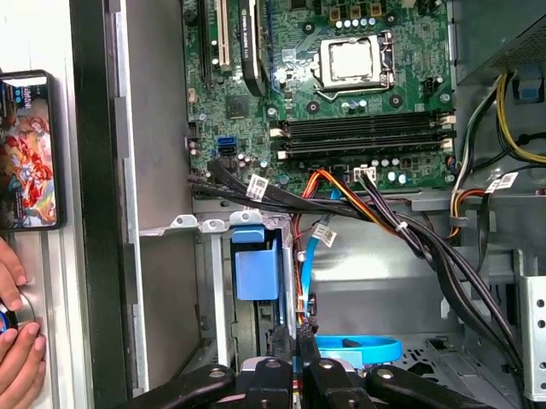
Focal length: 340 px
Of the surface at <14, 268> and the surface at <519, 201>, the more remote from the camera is the surface at <14, 268>.
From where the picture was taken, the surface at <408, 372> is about 10.8 cm away.
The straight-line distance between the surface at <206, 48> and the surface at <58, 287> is 29.6 cm.
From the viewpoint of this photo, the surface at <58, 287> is 36.3 cm away.
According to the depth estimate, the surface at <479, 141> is 30.4 cm from the camera.
